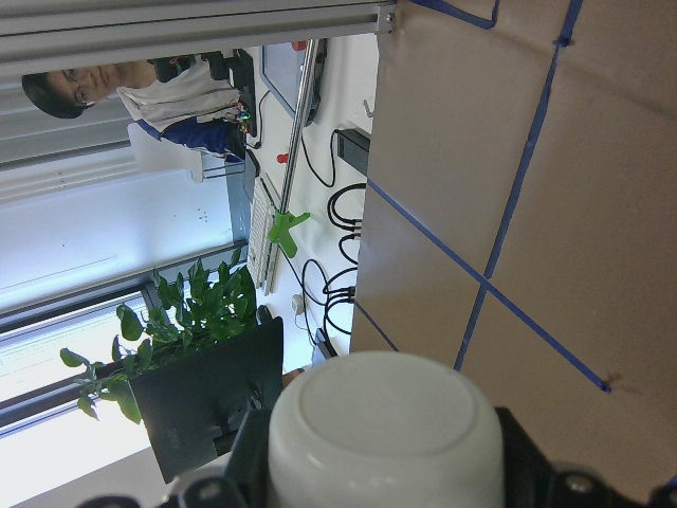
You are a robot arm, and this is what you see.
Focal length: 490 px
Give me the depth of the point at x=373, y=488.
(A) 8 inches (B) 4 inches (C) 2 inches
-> B
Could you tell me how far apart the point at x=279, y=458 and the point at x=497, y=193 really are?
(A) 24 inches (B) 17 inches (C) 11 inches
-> B
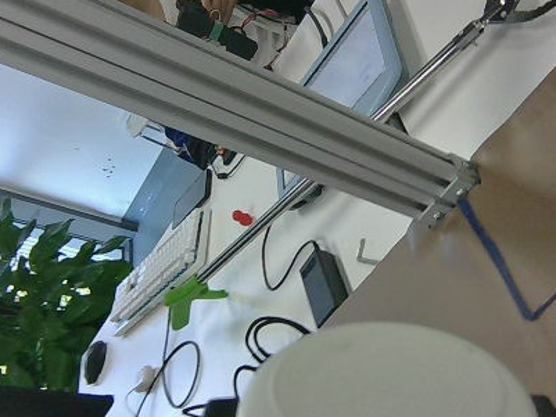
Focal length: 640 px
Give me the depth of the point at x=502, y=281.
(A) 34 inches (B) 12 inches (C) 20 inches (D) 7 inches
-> C
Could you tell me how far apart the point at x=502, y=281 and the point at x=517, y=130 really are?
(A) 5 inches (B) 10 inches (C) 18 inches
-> A
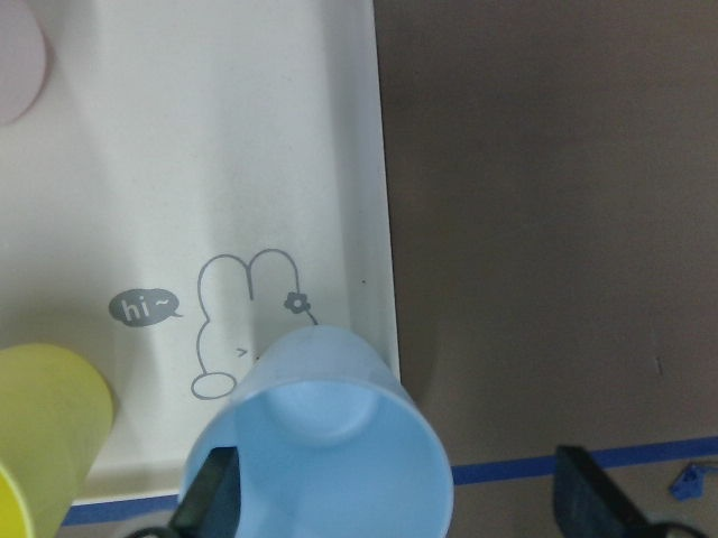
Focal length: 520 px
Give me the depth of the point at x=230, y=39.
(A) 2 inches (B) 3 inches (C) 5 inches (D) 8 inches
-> D
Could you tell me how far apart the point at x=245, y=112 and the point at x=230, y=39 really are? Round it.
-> 1 inch.
